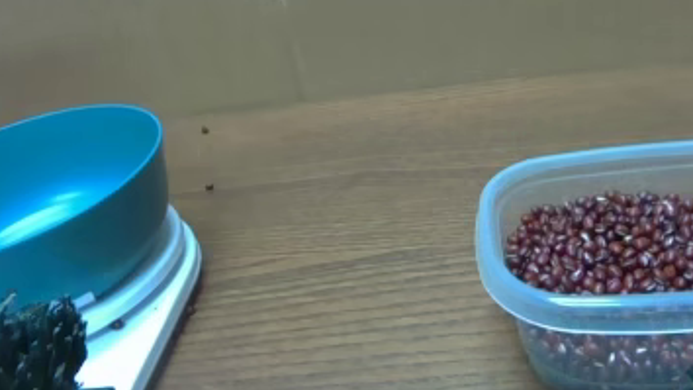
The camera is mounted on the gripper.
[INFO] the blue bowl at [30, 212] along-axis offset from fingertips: 28.4 centimeters
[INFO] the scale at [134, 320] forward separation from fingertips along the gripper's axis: 19.8 centimeters
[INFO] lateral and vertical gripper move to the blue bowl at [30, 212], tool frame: 24.9 centimeters left; 17.2 centimeters down
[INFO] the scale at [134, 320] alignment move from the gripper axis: 14.8 centimeters left; 18.5 centimeters down
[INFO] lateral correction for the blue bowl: left
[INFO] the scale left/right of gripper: left
